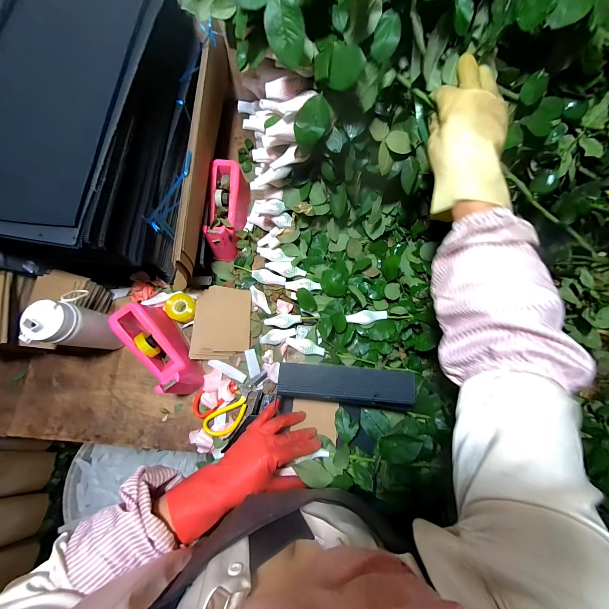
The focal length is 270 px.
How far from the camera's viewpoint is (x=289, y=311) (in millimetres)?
602

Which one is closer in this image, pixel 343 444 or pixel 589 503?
pixel 589 503

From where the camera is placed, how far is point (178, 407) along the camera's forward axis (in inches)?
22.89

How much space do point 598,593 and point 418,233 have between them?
522 millimetres

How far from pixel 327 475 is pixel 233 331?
1.123ft

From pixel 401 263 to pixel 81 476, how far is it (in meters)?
1.331

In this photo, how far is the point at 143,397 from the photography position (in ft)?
1.933

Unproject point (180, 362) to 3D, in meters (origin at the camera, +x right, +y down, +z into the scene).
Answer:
(-0.253, 0.119, 0.542)

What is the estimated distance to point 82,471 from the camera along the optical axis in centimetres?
98.4

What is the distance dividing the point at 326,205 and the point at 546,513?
0.512m

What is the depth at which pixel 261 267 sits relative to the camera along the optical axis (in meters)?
0.640

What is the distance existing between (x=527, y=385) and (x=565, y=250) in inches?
20.03

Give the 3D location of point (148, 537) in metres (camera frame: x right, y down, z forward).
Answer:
(-0.182, 0.271, 0.309)

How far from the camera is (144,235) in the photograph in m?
0.503

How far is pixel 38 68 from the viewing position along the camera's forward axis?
51.2cm

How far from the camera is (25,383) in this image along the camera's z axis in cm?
58.4

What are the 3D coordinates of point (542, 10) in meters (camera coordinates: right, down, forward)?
(0.286, -0.354, 0.319)

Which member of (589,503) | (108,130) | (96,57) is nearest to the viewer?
(589,503)

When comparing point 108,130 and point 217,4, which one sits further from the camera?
point 108,130

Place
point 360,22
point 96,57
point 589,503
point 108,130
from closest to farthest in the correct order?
point 589,503 → point 360,22 → point 108,130 → point 96,57

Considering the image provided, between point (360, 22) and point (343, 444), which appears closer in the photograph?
point (360, 22)

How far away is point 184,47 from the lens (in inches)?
23.68

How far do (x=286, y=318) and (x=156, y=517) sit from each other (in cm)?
36.6
